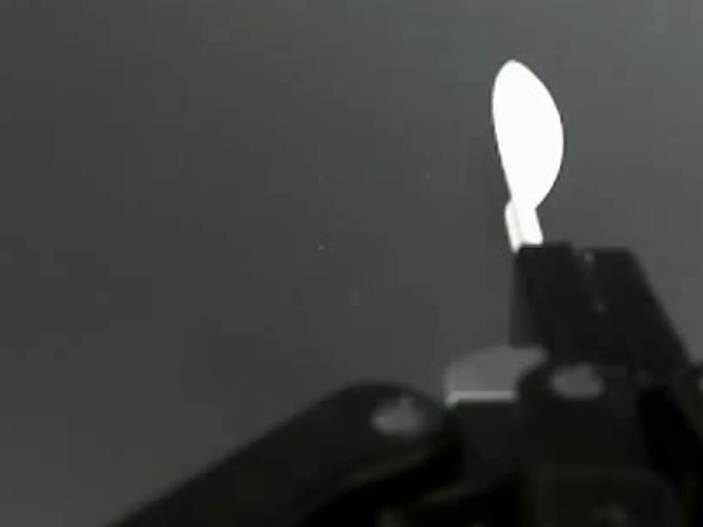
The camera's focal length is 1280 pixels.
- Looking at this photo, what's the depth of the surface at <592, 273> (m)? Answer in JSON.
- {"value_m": 0.160}
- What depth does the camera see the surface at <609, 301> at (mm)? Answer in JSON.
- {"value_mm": 151}
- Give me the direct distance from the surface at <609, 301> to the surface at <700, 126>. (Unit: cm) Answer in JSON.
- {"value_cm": 23.8}
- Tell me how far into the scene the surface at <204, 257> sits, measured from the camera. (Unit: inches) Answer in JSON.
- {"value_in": 16.4}
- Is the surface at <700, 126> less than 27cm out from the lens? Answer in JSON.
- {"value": false}
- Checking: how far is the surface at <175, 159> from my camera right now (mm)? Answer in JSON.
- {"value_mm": 416}
